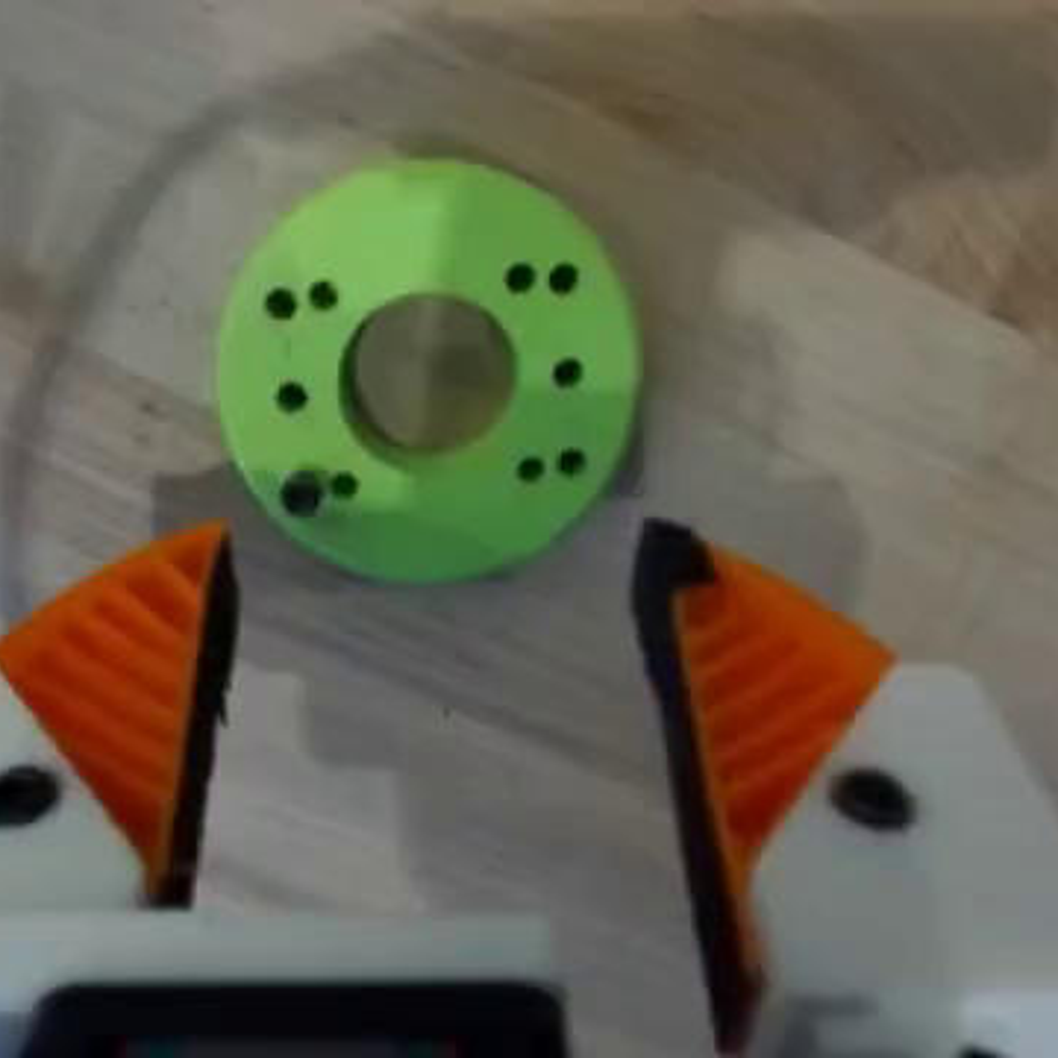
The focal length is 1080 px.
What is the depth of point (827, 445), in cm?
24.6
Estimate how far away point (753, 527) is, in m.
0.25
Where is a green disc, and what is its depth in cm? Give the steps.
Position in the image: (424, 501)
Edge pixels: (218, 371), (639, 371)
Size in pixels = 639 - 218 = 421 px
True size ~ 8.6 cm
Distance = focal length * true size / size in pixels = 1080 * 8.6 / 421 = 22.1 cm
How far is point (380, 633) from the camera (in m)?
0.26
